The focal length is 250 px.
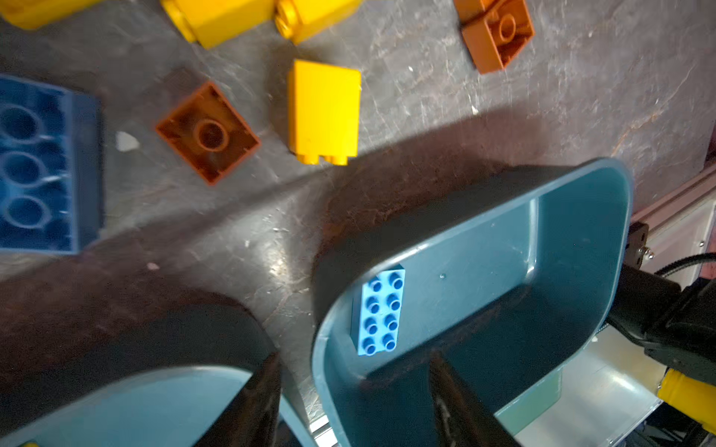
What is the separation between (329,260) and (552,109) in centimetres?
22.8

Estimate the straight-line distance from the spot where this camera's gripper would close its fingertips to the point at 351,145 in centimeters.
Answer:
9.6

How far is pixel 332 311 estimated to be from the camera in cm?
11.3

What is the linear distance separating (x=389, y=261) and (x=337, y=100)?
0.254 ft

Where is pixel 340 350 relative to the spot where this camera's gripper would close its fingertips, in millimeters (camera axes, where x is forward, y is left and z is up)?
(105, 11, -44)

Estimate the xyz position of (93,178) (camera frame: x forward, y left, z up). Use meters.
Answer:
(0.115, 0.121, 0.019)

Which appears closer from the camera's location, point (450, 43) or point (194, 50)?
point (194, 50)

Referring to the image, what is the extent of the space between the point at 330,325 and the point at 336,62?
0.444ft

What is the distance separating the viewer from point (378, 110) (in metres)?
0.16

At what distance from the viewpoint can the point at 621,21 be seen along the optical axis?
219 millimetres

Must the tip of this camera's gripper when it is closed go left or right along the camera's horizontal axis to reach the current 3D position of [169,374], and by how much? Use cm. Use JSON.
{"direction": "left", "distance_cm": 7.0}

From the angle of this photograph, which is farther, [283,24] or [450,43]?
[450,43]

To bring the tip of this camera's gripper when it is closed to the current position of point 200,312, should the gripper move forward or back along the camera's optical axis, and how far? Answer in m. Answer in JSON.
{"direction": "forward", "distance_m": 0.047}

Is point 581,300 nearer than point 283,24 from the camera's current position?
No

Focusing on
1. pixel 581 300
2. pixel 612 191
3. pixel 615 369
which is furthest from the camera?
pixel 615 369

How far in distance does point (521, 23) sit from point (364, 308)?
0.20 meters

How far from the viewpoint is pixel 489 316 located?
25.5 centimetres

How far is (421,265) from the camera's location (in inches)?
8.29

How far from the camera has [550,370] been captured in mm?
210

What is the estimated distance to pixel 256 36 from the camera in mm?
131

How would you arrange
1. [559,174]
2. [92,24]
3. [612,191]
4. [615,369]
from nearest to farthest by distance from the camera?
[92,24]
[559,174]
[612,191]
[615,369]

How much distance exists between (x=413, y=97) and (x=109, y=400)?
8.06 inches

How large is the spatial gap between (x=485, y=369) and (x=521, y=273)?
100 mm

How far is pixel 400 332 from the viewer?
0.730 ft

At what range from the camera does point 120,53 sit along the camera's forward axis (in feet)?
0.38

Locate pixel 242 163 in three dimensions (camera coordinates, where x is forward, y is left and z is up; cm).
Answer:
(14.5, 6.5, 3.2)

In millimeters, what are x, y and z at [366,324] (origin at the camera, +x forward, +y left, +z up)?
(174, -8, -66)
